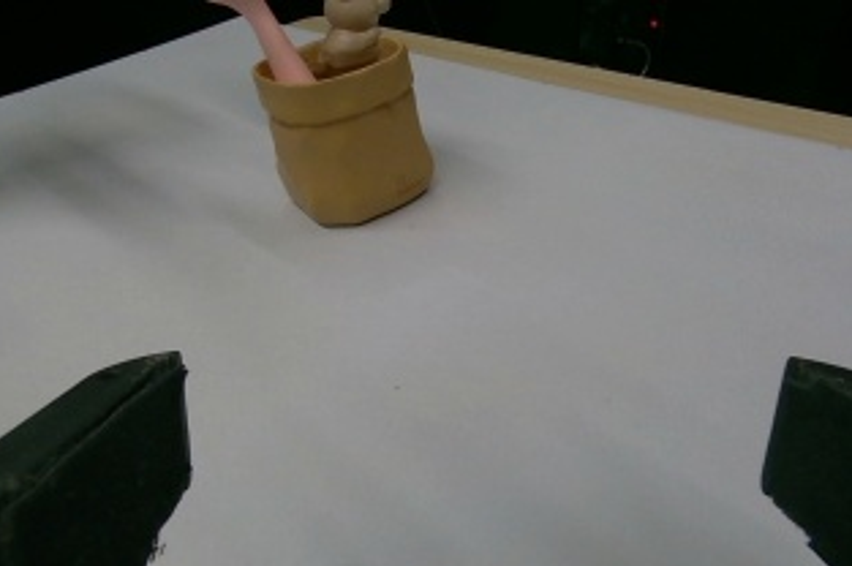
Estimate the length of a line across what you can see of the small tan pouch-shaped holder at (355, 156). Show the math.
Actual span ≈ 7.4 cm
Edges: (333, 76), (366, 222)
Span in pixels = √((366 - 333)² + (222 - 76)²) = 150 px
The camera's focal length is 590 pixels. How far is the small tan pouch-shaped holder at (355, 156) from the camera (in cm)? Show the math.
Distance = focal length · actual span / span in pixels = 590 · 7.4 / 150 = 29.1 cm
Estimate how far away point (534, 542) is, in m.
0.177
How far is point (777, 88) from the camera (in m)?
1.267
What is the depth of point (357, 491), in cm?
19.7
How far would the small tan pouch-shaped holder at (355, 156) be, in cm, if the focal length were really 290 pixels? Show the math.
Distance = focal length · actual span / span in pixels = 290 · 7.4 / 150 = 14.3 cm
